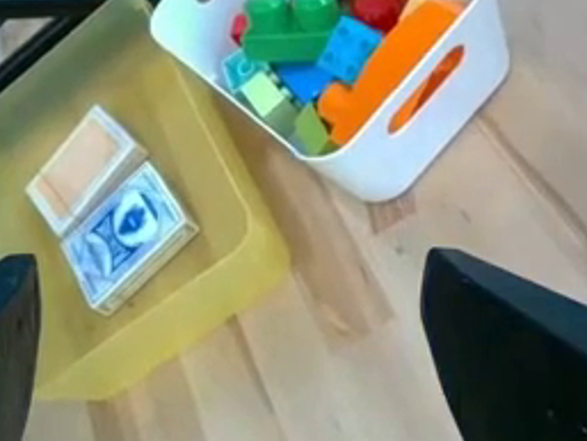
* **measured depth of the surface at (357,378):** 42 cm
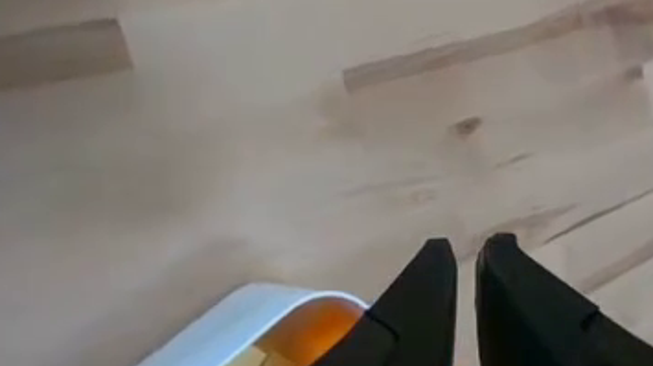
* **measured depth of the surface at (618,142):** 38 cm
